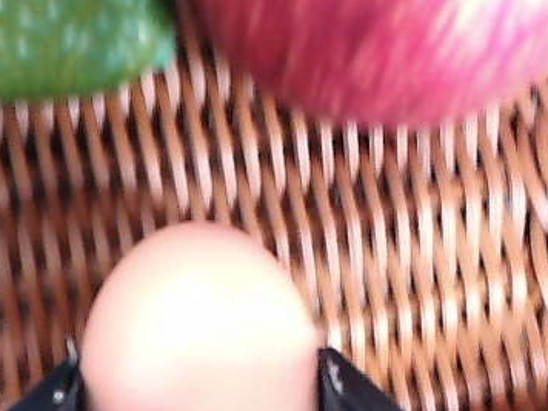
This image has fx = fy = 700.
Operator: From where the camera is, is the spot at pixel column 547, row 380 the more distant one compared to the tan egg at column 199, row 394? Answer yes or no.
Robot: yes
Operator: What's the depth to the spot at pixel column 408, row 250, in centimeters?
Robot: 15.3 centimeters
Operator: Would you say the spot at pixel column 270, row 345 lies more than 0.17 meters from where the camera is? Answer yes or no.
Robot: no
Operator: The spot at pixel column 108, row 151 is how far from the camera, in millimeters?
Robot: 143 millimeters
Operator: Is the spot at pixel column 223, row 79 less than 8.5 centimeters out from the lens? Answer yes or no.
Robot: no
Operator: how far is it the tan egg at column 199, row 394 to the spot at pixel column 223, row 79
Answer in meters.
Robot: 0.066 meters
